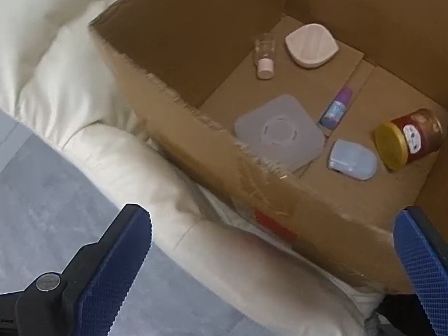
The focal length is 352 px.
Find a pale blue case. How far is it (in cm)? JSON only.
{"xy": [353, 162], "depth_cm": 38.6}
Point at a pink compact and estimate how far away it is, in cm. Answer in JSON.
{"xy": [312, 44], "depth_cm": 45.4}
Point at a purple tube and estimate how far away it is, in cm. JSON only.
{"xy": [336, 109], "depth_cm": 42.1}
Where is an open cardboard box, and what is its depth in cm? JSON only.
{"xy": [388, 4], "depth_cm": 37.8}
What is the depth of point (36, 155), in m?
0.85
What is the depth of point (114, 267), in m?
0.08
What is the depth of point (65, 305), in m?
0.06
